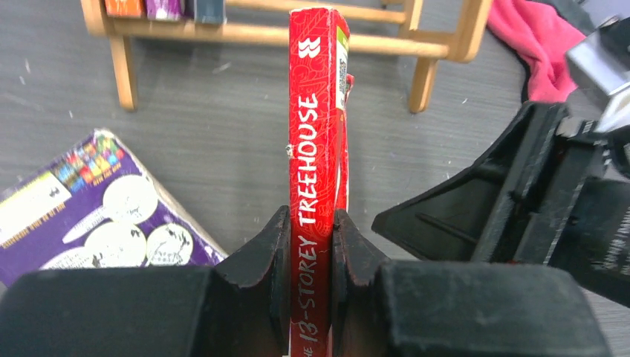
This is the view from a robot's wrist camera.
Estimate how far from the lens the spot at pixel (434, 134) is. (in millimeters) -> 431 millimetres
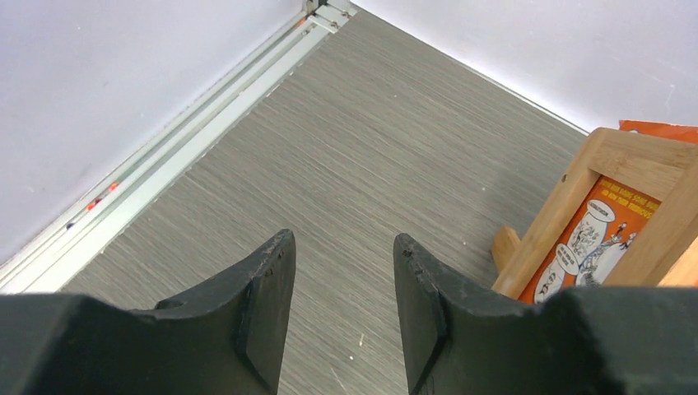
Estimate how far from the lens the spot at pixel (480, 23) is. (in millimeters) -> 449 millimetres
